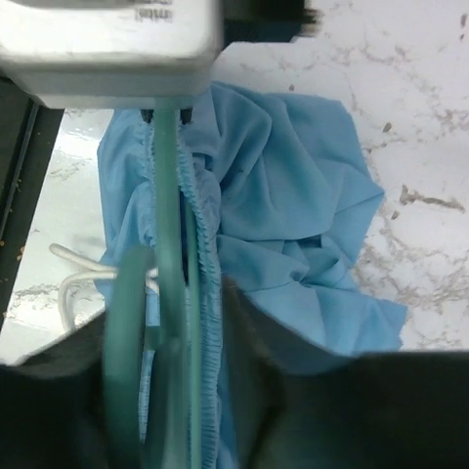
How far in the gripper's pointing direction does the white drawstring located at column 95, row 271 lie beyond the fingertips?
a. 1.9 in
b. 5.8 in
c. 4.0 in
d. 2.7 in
c
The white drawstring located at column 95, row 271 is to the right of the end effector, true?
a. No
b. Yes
a
